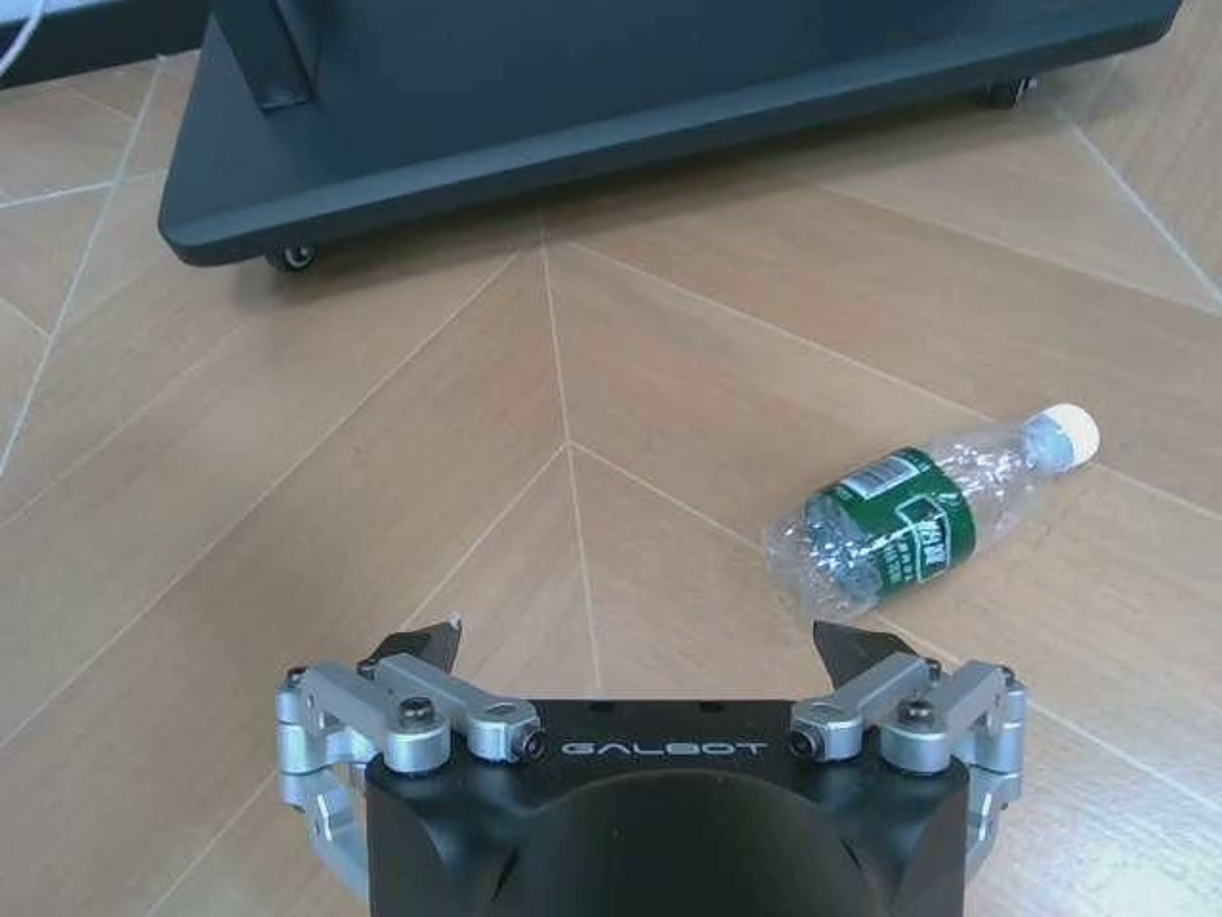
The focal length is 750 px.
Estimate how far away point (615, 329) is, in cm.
50.1
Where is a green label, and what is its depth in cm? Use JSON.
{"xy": [909, 511], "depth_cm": 33.7}
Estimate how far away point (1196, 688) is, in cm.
33.0
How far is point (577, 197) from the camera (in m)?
0.58
